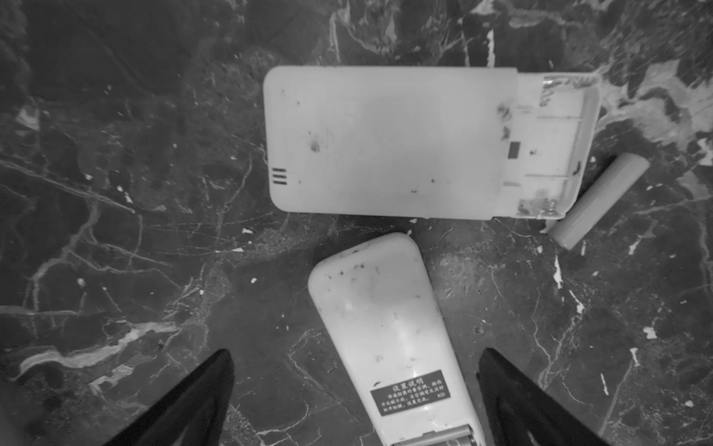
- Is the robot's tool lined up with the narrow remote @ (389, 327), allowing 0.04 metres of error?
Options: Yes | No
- Yes
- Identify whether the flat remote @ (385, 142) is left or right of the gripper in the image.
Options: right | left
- right
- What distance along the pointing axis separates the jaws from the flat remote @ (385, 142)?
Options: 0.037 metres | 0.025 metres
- 0.037 metres
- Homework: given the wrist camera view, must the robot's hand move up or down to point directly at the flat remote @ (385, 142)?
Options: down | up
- up
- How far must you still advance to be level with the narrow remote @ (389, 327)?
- 0.023 metres.
